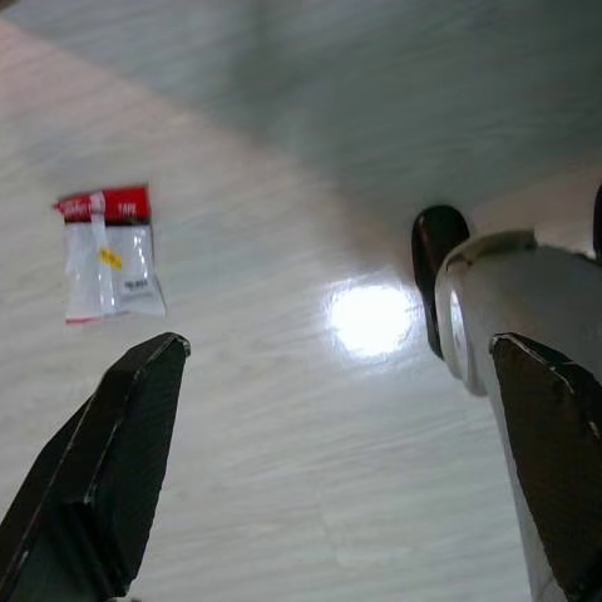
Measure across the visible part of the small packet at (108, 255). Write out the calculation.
Physical size ≈ 15.6 cm
Edge pixels: (101, 189), (115, 314)
Apparent size = sqrt((115 - 101)^2 + (314 - 189)^2) = 126 px
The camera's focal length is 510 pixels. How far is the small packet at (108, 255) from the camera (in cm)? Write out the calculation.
Depth = focal length * physical size / apparent size = 510 * 15.6 / 126 = 63.1 cm
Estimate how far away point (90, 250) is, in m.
0.640
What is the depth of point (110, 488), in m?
0.070
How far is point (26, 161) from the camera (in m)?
0.628
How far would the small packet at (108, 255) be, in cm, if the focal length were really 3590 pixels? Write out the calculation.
Depth = focal length * physical size / apparent size = 3590 * 15.6 / 126 = 444.5 cm
